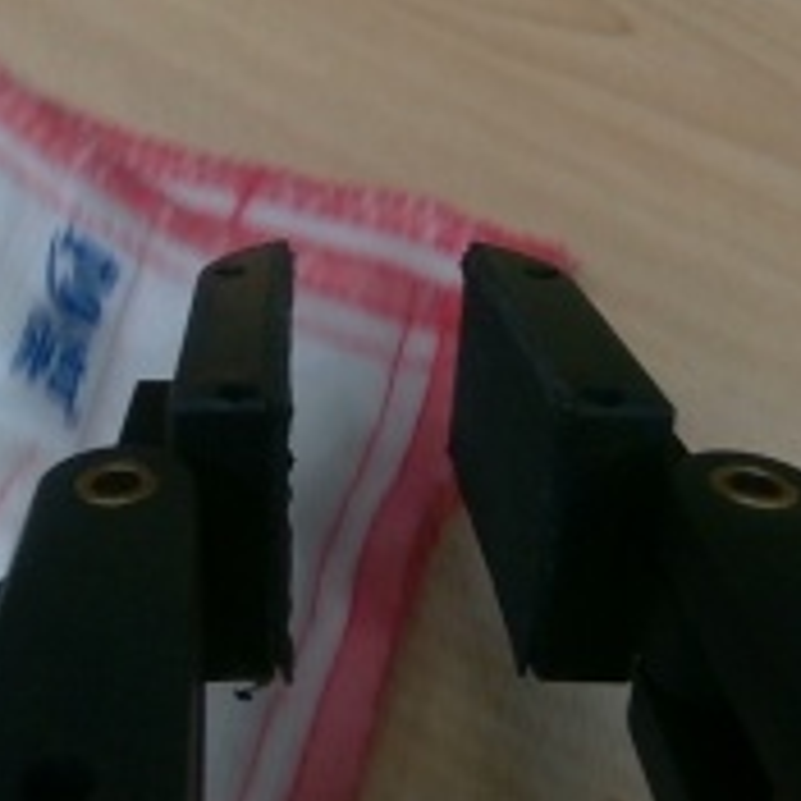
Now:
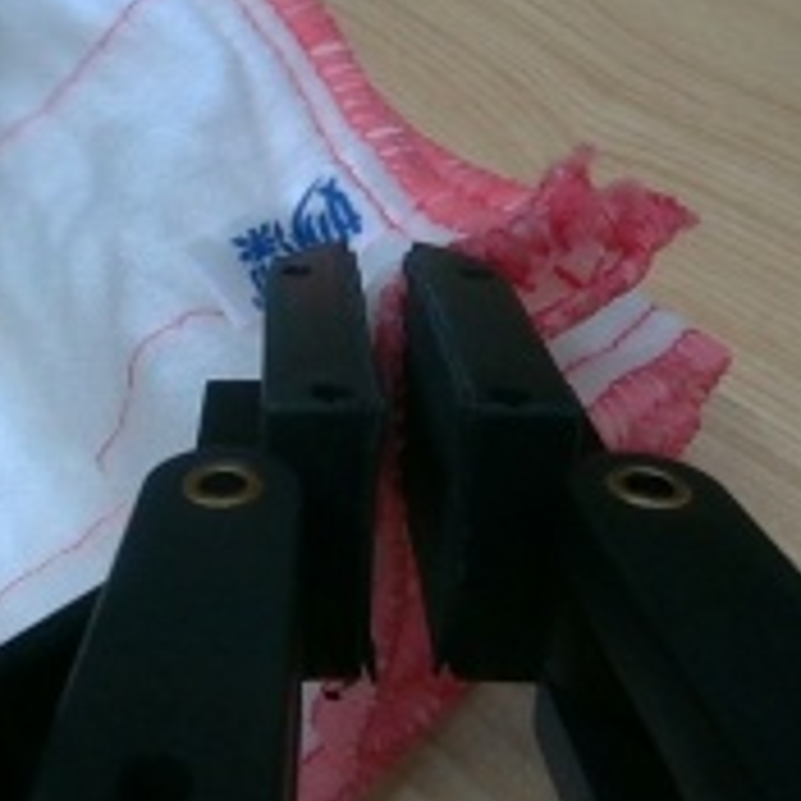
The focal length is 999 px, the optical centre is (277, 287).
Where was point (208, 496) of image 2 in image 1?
on the gripper
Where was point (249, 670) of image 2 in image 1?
on the gripper
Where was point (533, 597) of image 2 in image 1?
on the gripper
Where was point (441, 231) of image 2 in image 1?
moved
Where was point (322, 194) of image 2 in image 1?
moved
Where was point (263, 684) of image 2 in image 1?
on the gripper
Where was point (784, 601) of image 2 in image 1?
on the gripper
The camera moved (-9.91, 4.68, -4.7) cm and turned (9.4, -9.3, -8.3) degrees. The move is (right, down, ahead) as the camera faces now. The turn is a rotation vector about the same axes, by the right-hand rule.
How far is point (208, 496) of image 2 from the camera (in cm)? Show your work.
Match in image 1: it moves with the camera, so can't triangulate
Estimated depth ≈ 7.3 cm
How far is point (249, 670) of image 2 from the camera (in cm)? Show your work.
Match in image 1: it moves with the camera, so can't triangulate
Estimated depth ≈ 5.5 cm
